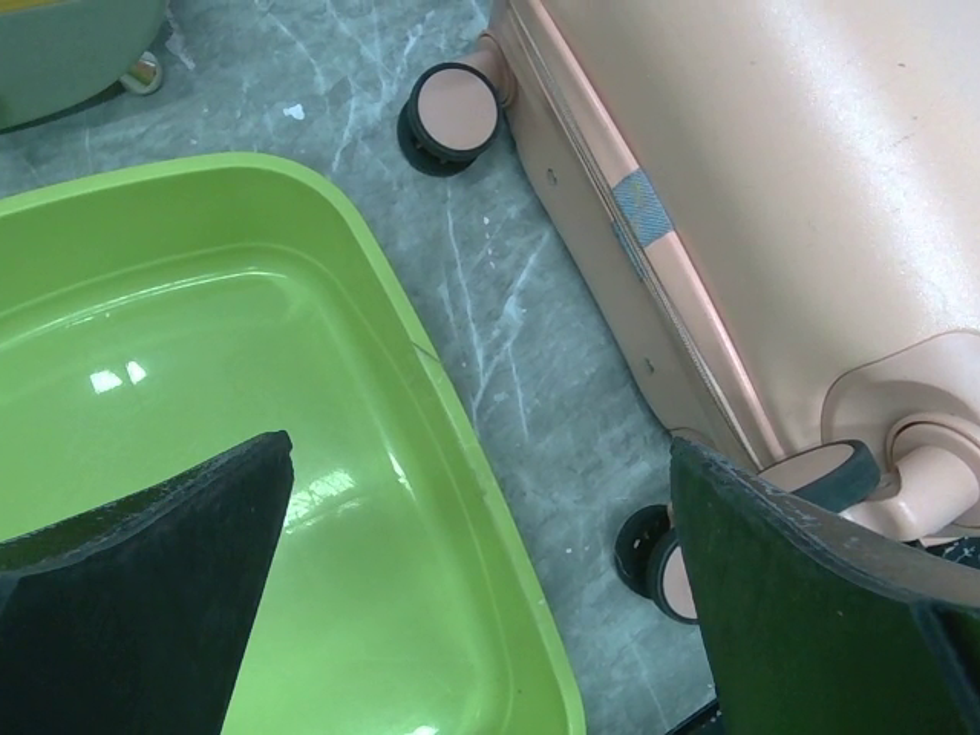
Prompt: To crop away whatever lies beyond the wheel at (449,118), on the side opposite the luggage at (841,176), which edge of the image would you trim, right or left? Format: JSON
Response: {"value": "left"}

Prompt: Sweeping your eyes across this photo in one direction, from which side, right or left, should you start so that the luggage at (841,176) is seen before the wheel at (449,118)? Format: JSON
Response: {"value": "right"}

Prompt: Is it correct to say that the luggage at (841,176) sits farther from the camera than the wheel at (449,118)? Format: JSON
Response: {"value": "no"}

